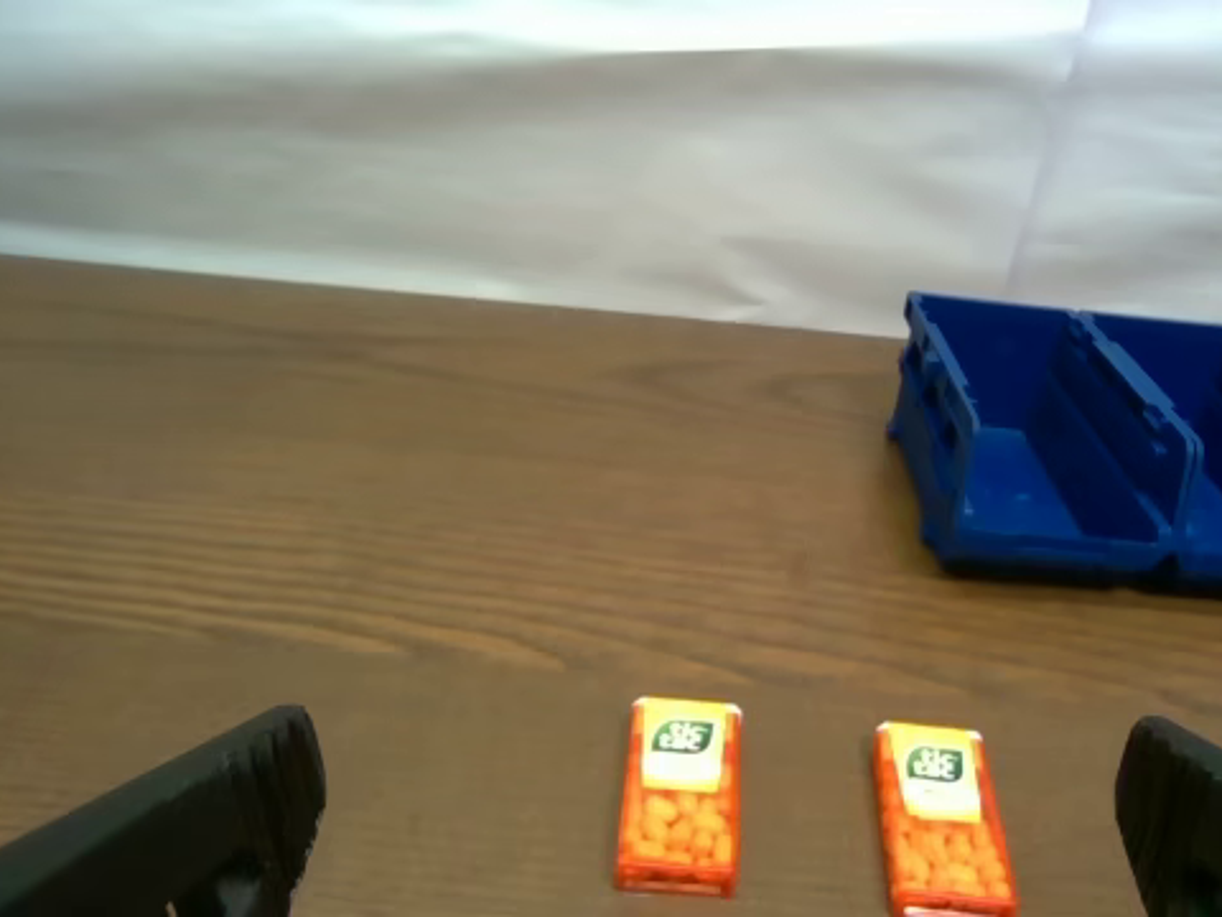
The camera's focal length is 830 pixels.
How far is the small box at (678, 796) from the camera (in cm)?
26.2
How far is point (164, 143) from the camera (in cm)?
56.0
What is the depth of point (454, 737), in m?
0.289
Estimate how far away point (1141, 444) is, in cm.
37.6
